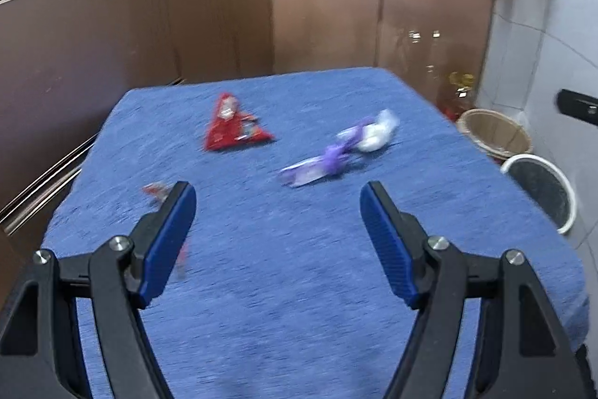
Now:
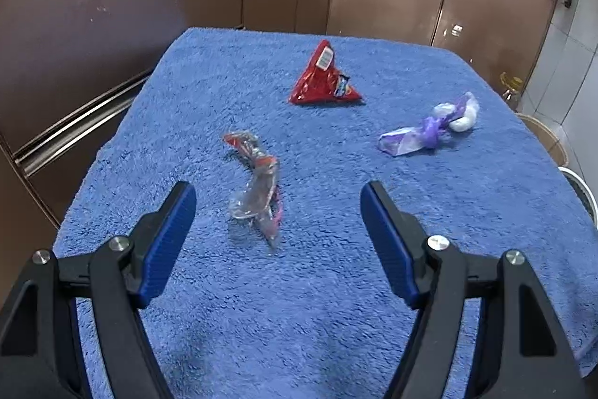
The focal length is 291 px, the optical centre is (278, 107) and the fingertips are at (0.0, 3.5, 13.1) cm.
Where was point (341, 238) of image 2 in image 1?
[238, 264]
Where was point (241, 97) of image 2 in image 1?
[166, 151]
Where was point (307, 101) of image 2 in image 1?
[220, 147]
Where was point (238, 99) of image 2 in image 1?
[163, 153]
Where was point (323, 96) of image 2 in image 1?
[231, 141]
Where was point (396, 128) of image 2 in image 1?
[301, 160]
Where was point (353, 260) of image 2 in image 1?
[247, 282]
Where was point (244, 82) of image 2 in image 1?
[169, 137]
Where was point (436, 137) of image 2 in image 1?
[337, 163]
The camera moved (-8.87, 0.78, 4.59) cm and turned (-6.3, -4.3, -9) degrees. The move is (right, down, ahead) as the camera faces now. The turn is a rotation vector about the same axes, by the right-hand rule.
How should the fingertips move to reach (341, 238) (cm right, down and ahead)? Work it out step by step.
In image 1: (238, 264)
Lens distortion: too large to triangulate
Depth by eye ≈ 20.9 cm
Right of the camera ≈ 5.0 cm
Down from the camera ≈ 10.3 cm
Offset = (right, down, depth) - fingertips = (5.0, 10.3, 20.9) - (0.0, 3.5, 13.1) = (5.0, 6.8, 7.8) cm
Is that point where the fingertips would close? no
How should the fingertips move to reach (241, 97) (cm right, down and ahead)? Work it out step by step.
In image 1: (166, 151)
Lens distortion: too large to triangulate
Depth by eye ≈ 35.9 cm
Right of the camera = (x - centre x) × depth / focal length = (241 - 278) × 35.9 / 291 = -4.6 cm
Down from the camera = (y - centre y) × depth / focal length = (97 - 107) × 35.9 / 291 = -1.2 cm
Offset = (right, down, depth) - fingertips = (-4.6, -1.2, 35.9) - (0.0, 3.5, 13.1) = (-4.6, -4.7, 22.8) cm
Is that point where the fingertips would close? no
